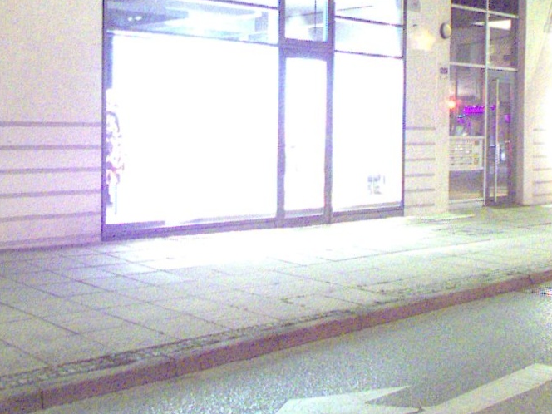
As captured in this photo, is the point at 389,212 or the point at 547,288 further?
the point at 389,212

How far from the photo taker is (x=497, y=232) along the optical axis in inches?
475

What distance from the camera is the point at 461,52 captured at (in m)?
17.6

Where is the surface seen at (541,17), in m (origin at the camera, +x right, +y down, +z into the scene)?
(5.07, -3.57, 16.81)

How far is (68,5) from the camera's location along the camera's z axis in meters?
8.98

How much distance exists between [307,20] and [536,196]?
5.54m

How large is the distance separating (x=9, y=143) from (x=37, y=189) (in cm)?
62

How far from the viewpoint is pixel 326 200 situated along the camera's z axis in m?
12.5

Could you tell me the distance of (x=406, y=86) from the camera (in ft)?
45.2

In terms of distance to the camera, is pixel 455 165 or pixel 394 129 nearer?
pixel 394 129

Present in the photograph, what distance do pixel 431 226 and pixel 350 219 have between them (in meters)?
1.19

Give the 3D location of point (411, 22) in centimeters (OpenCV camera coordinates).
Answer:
(216, -292, 1382)

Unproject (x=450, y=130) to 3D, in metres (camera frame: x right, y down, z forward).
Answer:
(2.95, -1.28, 14.78)

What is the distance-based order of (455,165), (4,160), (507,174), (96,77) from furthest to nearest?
1. (507,174)
2. (455,165)
3. (96,77)
4. (4,160)

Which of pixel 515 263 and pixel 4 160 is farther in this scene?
pixel 515 263

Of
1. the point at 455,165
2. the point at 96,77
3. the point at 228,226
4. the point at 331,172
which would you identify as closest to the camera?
the point at 96,77

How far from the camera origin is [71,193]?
9.18 metres

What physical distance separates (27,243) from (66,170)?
0.92m

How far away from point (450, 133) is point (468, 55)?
1593 millimetres

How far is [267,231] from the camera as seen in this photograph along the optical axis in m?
11.0

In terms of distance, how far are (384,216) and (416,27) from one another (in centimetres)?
308

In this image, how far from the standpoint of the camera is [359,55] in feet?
51.0

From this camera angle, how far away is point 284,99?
1168cm
